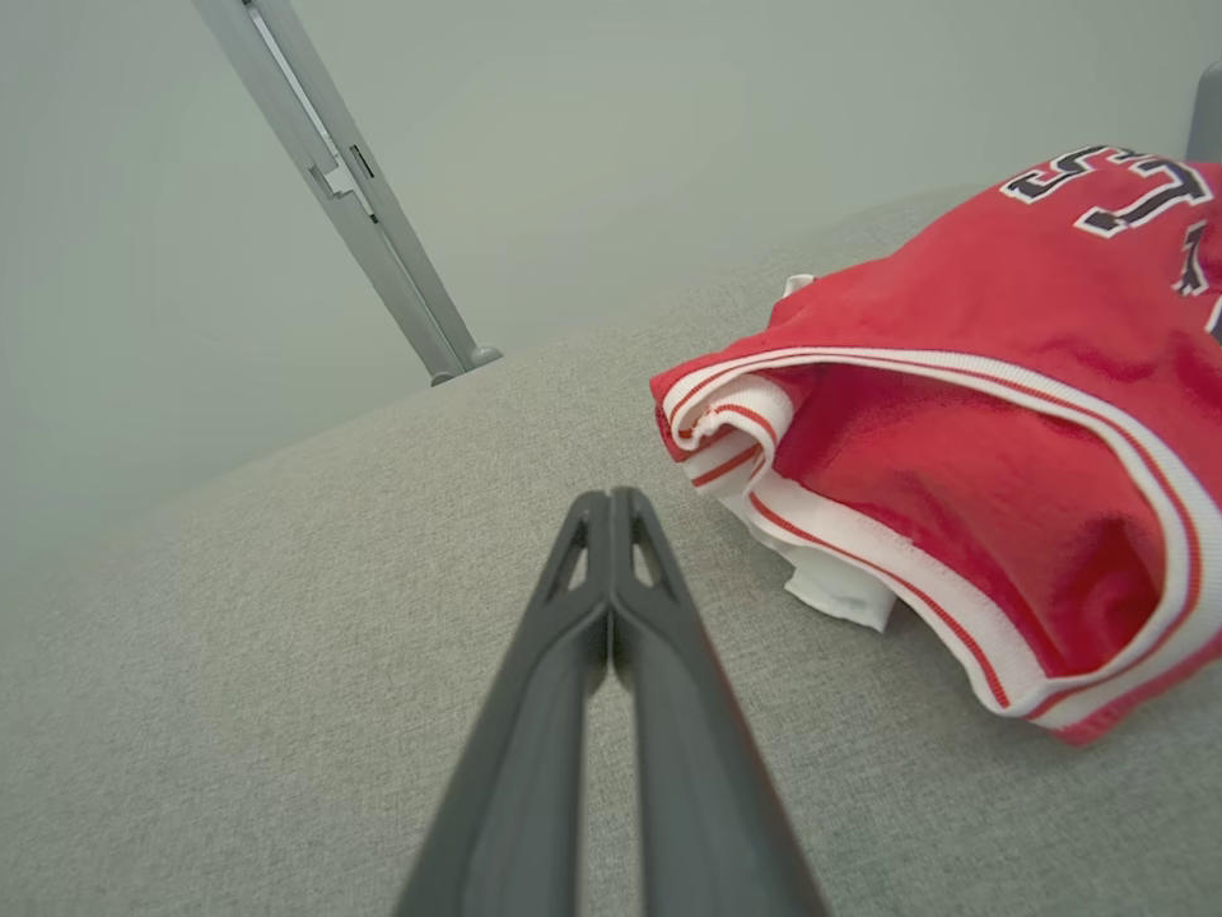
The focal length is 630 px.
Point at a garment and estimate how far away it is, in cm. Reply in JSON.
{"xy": [1045, 420], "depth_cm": 15.5}
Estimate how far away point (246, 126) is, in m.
0.614
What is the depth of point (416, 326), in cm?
75.9
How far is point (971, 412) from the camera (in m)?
0.165
